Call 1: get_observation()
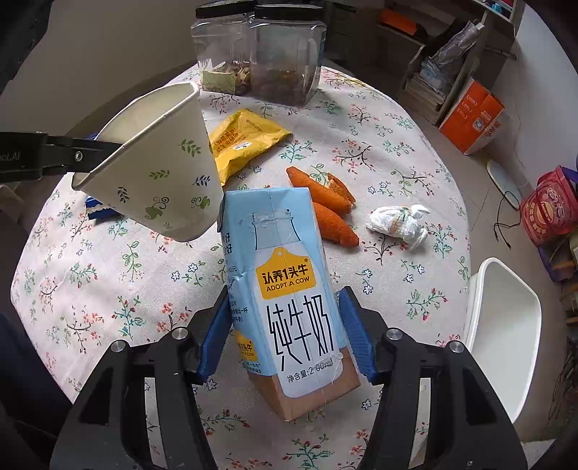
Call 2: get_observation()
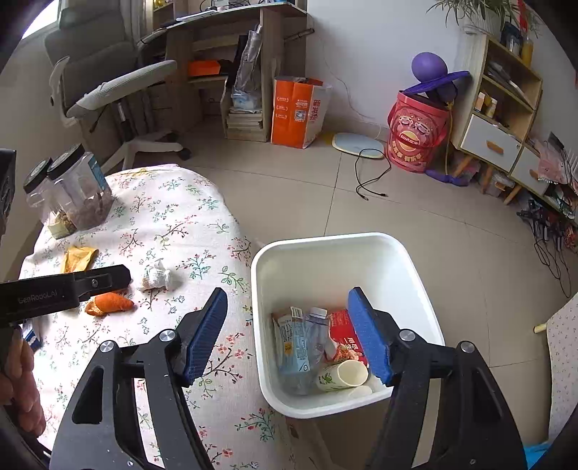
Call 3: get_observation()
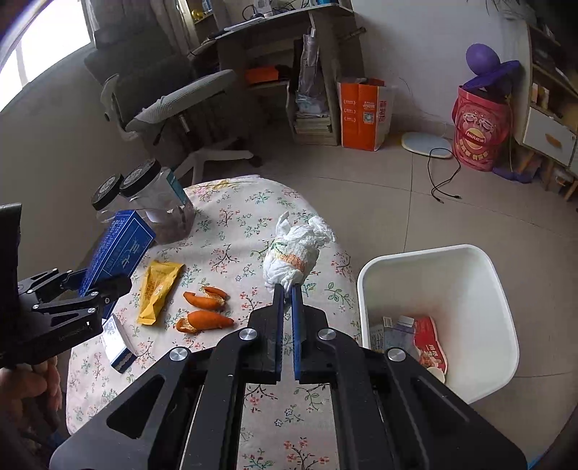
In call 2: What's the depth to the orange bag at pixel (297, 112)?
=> 35 inches
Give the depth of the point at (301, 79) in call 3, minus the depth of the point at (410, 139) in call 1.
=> 21 inches
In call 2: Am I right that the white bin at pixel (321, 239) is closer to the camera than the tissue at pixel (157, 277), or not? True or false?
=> false
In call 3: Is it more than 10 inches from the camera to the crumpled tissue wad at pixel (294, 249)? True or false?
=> false
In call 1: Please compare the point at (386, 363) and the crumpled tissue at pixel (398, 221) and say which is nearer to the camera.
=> the point at (386, 363)
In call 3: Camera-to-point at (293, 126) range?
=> 42 inches
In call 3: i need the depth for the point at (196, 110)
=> 43 inches
